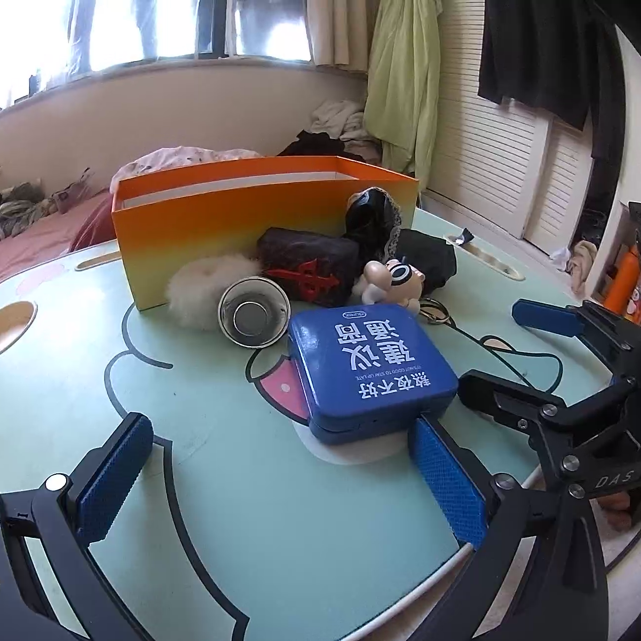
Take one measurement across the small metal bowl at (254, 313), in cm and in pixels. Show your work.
Actual span ≈ 3.7 cm
Opposite edges: (244, 347), (263, 277)
Span in pixels = √((263 - 244)² + (347 - 277)²) = 73 px
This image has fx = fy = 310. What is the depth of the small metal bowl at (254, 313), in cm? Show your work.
Depth = focal length × actual span / span in pixels = 310 × 3.7 / 73 = 15.7 cm
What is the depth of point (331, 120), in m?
1.17
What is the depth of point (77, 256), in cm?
25.9
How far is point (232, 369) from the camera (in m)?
0.15
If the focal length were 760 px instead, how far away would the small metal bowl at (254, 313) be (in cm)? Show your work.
Depth = focal length × actual span / span in pixels = 760 × 3.7 / 73 = 38.5 cm
